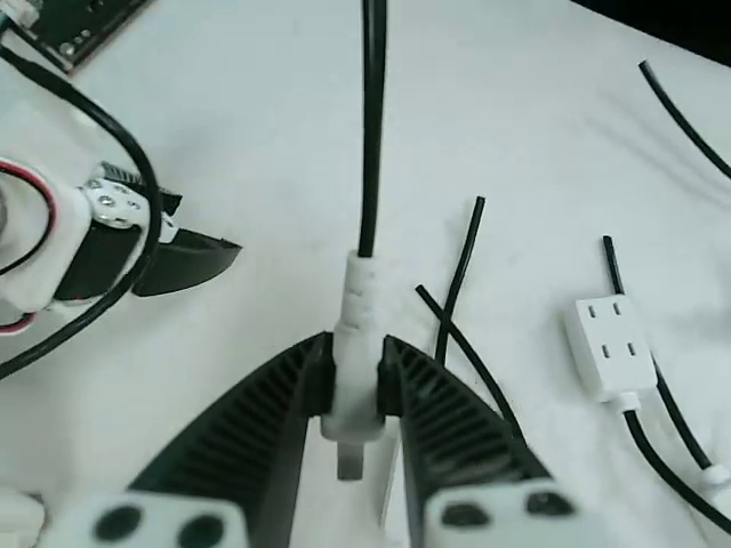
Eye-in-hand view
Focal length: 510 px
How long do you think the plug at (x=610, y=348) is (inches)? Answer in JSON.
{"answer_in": 2.1}

